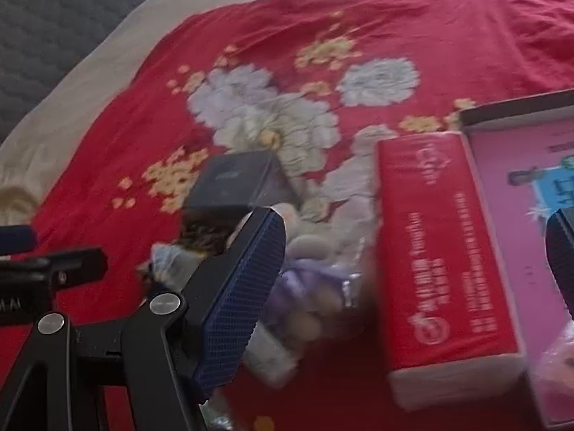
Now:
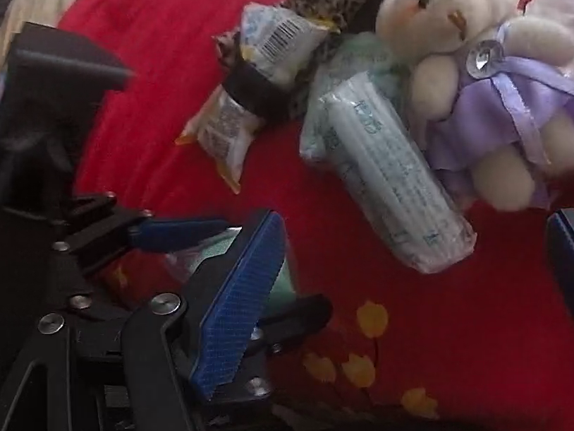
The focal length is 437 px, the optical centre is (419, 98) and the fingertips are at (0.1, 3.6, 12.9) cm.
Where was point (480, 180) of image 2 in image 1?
[290, 326]
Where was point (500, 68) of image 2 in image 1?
[287, 267]
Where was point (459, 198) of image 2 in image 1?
[281, 337]
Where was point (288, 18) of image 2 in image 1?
[180, 251]
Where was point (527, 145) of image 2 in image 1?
[303, 303]
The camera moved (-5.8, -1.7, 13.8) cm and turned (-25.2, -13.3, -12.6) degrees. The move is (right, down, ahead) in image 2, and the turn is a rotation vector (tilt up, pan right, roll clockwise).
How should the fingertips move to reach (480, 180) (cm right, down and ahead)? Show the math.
Same point in image 1: (290, 326)
Lens distortion: too large to triangulate
Estimated depth ≈ 14.9 cm
Right of the camera = (x − centre x) × depth ÷ focal length = (480 − 419) × 14.9 ÷ 437 = 2.1 cm
Down from the camera = (y − centre y) × depth ÷ focal length = (180 − 98) × 14.9 ÷ 437 = 2.8 cm
From the fingertips = (right, down, depth) − fingertips = (2.1, 2.8, 14.9) − (0.1, 3.6, 12.9) = (2.0, -0.8, 2.0) cm
Is that point where the fingertips would close? no
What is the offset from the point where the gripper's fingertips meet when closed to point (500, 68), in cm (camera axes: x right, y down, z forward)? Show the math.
Same point in image 1: (287, 267)
Lens distortion: too large to triangulate
Estimated depth ≈ 15.0 cm
Right of the camera = (x − centre x) × depth ÷ focal length = (500 − 419) × 15.0 ÷ 437 = 2.8 cm
Down from the camera = (y − centre y) × depth ÷ focal length = (68 − 98) × 15.0 ÷ 437 = -1.0 cm
From the fingertips = (right, down, depth) − fingertips = (2.8, -1.0, 15.0) − (0.1, 3.6, 12.9) = (2.7, -4.6, 2.1) cm
Is that point where the fingertips would close? no
